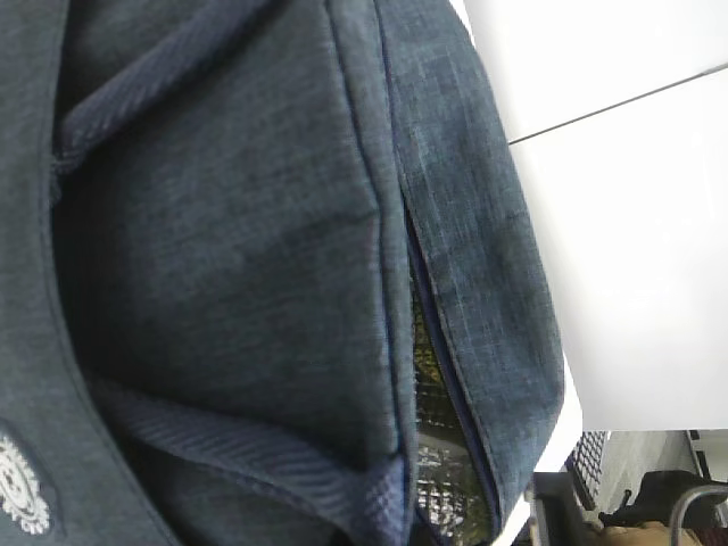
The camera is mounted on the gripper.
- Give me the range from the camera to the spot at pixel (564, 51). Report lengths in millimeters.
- 666mm.
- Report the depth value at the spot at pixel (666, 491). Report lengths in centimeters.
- 154.5cm from the camera.
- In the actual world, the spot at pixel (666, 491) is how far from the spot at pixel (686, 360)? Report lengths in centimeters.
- Around 111.2cm, point to point.
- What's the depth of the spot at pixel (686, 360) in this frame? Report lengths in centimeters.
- 67.1cm, roughly.
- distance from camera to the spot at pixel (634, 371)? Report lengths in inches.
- It's 27.7in away.
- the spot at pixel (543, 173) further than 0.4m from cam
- Yes
